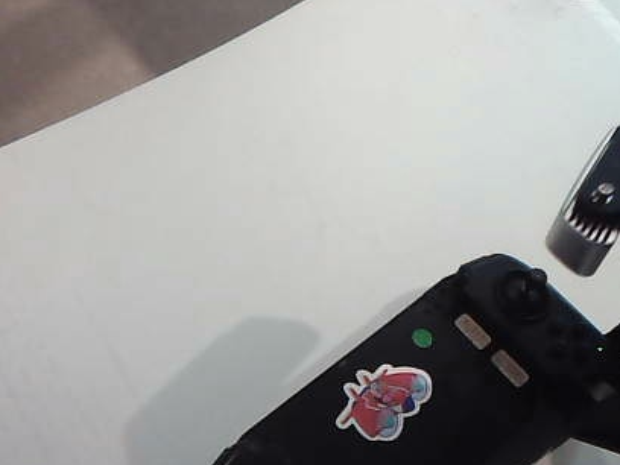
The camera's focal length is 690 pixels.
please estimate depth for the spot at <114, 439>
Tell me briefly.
Looking through the camera, the spot at <114, 439> is about 30.8 cm away.

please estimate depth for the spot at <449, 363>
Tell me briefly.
Looking through the camera, the spot at <449, 363> is about 33.2 cm away.

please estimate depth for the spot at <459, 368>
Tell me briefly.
Looking through the camera, the spot at <459, 368> is about 33.2 cm away.

